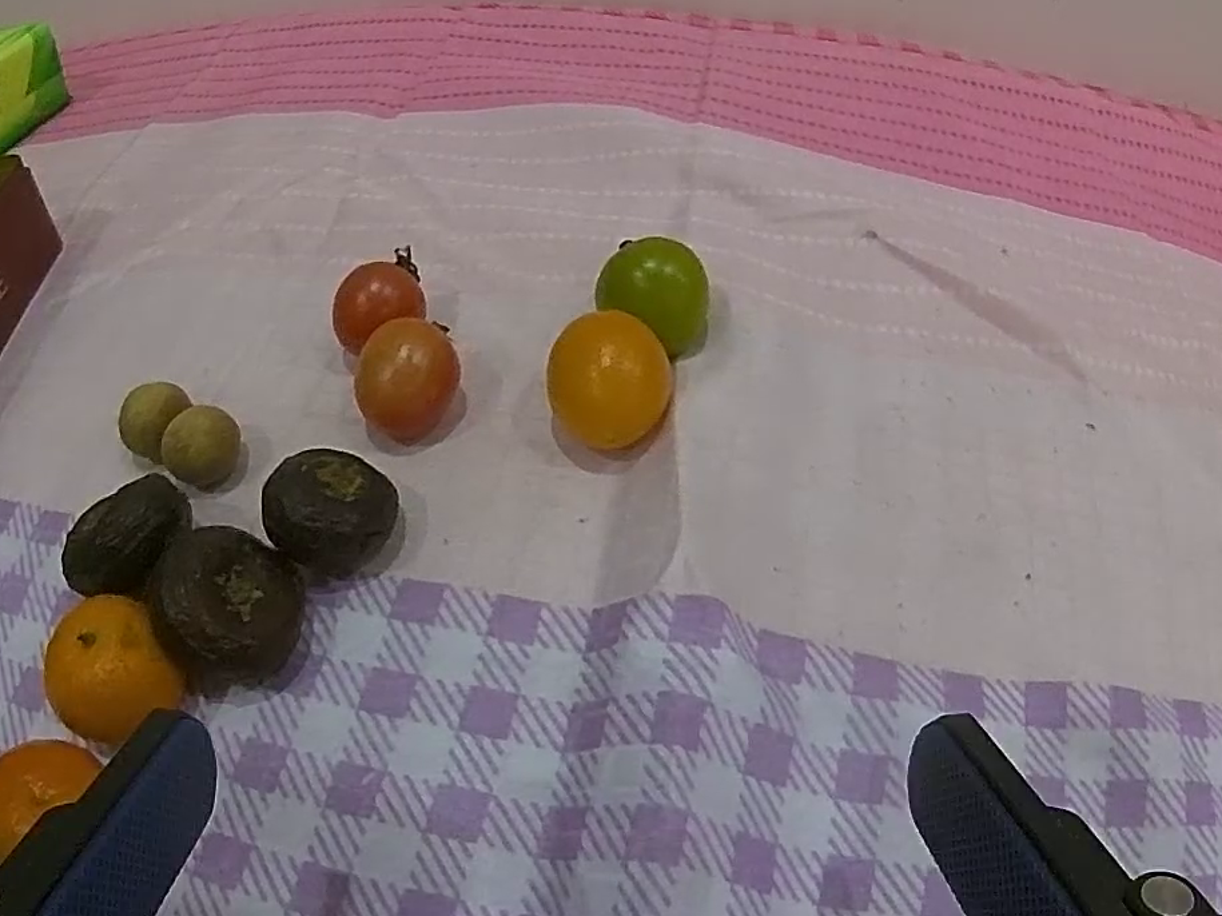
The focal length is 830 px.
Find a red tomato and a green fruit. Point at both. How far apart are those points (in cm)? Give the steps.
Red tomato: at (410, 365), depth: about 22.9 cm
Green fruit: at (656, 281), depth: about 24.0 cm
Gap across the image: about 7.6 cm
Depth gap = 24.0 - 22.9 = 1.1 cm
Distance = sqrt(gap across the image^2 + depth gap^2) = sqrt(7.6^2 + 1.1^2) = 7.7 cm
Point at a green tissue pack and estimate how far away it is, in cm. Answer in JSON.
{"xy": [3, 82], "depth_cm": 38.2}
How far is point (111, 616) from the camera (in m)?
0.179
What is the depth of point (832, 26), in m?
0.423
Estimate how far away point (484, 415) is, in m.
0.250
